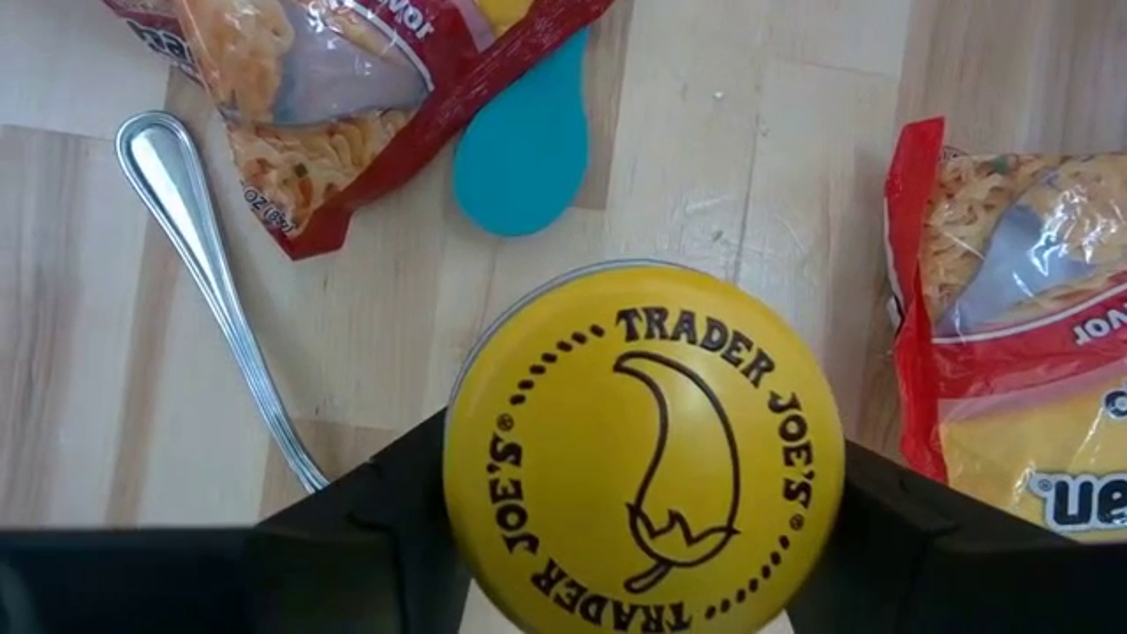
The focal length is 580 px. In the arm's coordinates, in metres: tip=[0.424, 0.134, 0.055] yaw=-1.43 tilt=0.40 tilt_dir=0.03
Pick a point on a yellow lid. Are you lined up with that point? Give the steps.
Yellow lid: pixel (643, 469)
Where the gripper would land: (619, 416)
Offset right in the picture ≈ -0.004 m
Offset up in the picture ≈ 0.000 m
Picture right, in the arm's axes = (cos(yaw), sin(yaw)) = (cos(-1.43), sin(-1.43)) = (0.140, -0.990)
Picture up, in the arm's axes = (-sin(yaw), cos(yaw)) = (0.990, 0.140)
Move = offset right × picture right + offset up × picture up = -0.004 × (0.140, -0.990) + 0.000 × (0.990, 0.140) = (-0.001, 0.004) m
New position = tip + move = (0.424, 0.134) + (-0.001, 0.004) = (0.423, 0.138) m
Length of the move = √((-0.001)² + 0.004²) = 0.004 m
Lined up (within 0.02 m)? 0.004 < 0.02, so yes
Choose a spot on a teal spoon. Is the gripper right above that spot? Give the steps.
Teal spoon: pixel (522, 148)
Where the gripper would land: (619, 416)
Offset right in the picture ≈ -0.021 m
Offset up in the picture ≈ 0.069 m
Picture right, in the arm's axes = (cos(yaw), sin(yaw)) = (cos(-1.43), sin(-1.43)) = (0.140, -0.990)
Picture up, in the arm's axes = (-sin(yaw), cos(yaw)) = (0.990, 0.140)
Move = offset right × picture right + offset up × picture up = -0.021 × (0.140, -0.990) + 0.069 × (0.990, 0.140) = (0.065, 0.030) m
New position = tip + move = (0.424, 0.134) + (0.065, 0.030) = (0.489, 0.164) m
Length of the move = √(0.065² + 0.030²) = 0.072 m
Lined up (within 0.02 m)? 0.072 ≥ 0.02, so no
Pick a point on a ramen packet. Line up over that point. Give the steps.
Ramen packet: pixel (346, 80)
Where the gripper would land: (619, 416)
Offset right in the picture ≈ -0.060 m
Offset up in the picture ≈ 0.074 m
Picture right, in the arm's axes = (cos(yaw), sin(yaw)) = (cos(-1.43), sin(-1.43)) = (0.140, -0.990)
Picture up, in the arm's axes = (-sin(yaw), cos(yaw)) = (0.990, 0.140)
Move = offset right × picture right + offset up × picture up = -0.060 × (0.140, -0.990) + 0.074 × (0.990, 0.140) = (0.065, 0.070) m
New position = tip + move = (0.424, 0.134) + (0.065, 0.070) = (0.489, 0.204) m
Length of the move = √(0.065² + 0.070²) = 0.096 m
Lined up before the move (within 0.02 m)? 0.096 ≥ 0.02, so no
